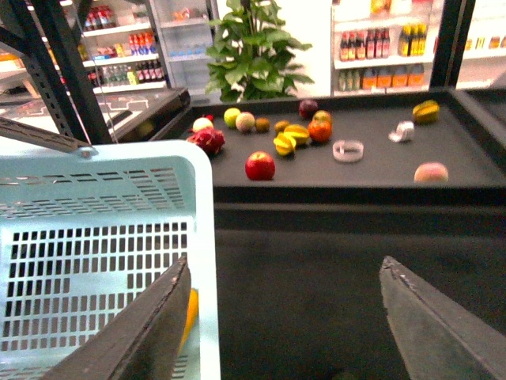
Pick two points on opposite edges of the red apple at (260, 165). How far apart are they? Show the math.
Real span: about 9.3 cm
Edges: (245, 165), (275, 165)
Span in the image = 275 - 245 = 30 px
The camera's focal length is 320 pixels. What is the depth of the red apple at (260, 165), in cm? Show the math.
Depth = focal length * real span / span in the image = 320 * 9.3 / 30 = 99.2 cm
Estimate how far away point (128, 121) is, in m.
1.238
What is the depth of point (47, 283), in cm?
48.4
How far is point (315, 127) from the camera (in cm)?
116.4
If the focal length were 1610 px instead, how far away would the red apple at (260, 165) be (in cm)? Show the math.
Depth = focal length * real span / span in the image = 1610 * 9.3 / 30 = 499.1 cm
